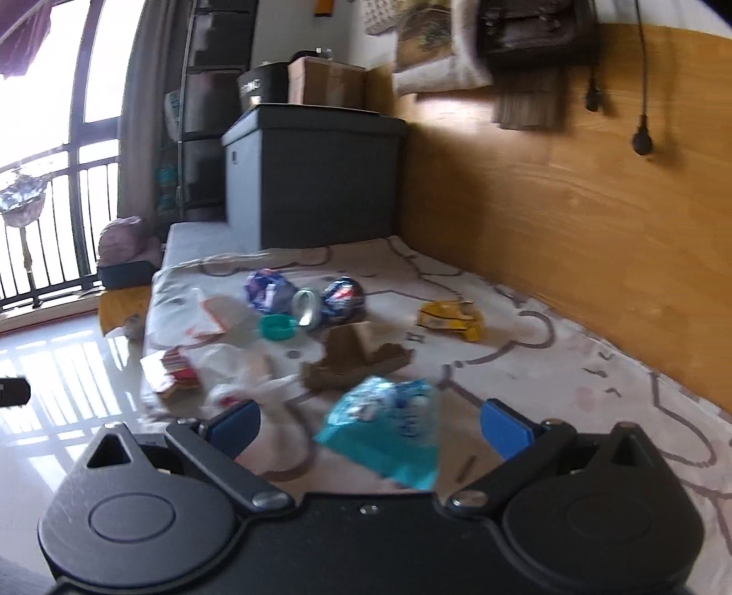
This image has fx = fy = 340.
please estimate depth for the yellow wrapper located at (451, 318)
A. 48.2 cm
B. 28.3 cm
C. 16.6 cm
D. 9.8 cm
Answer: A. 48.2 cm
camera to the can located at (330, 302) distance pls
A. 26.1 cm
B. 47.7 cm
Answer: B. 47.7 cm
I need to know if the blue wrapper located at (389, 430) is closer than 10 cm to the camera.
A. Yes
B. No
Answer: B. No
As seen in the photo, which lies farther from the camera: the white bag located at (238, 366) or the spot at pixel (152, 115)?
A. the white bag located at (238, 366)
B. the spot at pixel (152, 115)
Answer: B. the spot at pixel (152, 115)
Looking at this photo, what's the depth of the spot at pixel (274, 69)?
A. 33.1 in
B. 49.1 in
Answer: A. 33.1 in
